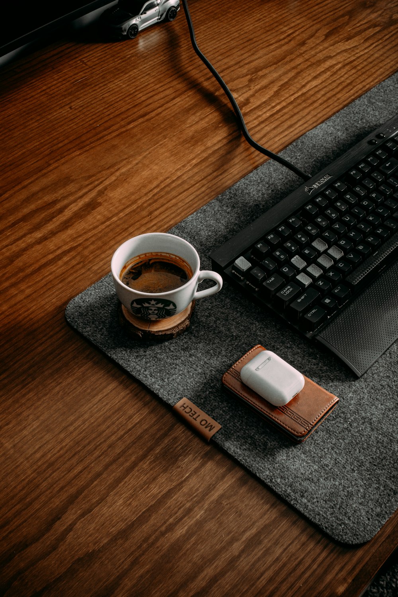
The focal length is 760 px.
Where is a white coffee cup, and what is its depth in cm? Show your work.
Position in the image: (160, 299)
Edge pixels: (110, 266), (220, 289)
Span in the image = √((220 − 110)² + (289 − 266)²) = 112 px
Physical span ≈ 9.8 cm
Depth = focal length × physical span ÷ span in the image = 760 × 9.8 ÷ 112 = 66.5 cm
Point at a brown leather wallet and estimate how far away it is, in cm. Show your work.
Position in the image: (286, 414)
Edge pixels: (223, 375), (323, 420)
Span in the image = √((323 − 223)² + (420 − 375)²) = 110 px
Physical span ≈ 9.1 cm
Depth = focal length × physical span ÷ span in the image = 760 × 9.1 ÷ 110 = 62.9 cm
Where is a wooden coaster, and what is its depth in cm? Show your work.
Position in the image: (156, 326)
Edge pixels: (121, 326), (189, 323)
Span in the image = √((189 − 121)² + (326 − 323)²) = 68 px
Physical span ≈ 6.1 cm
Depth = focal length × physical span ÷ span in the image = 760 × 6.1 ÷ 68 = 68.2 cm
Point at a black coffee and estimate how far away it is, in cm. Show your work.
Position in the image: (156, 273)
Edge pixels: (120, 275), (192, 270)
Span in the image = √((192 − 120)² + (275 − 270)²) = 72 px
Physical span ≈ 6.4 cm
Depth = focal length × physical span ÷ span in the image = 760 × 6.4 ÷ 72 = 67.6 cm
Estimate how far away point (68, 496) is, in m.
0.612
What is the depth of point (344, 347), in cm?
68.2
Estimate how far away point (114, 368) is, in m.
0.679
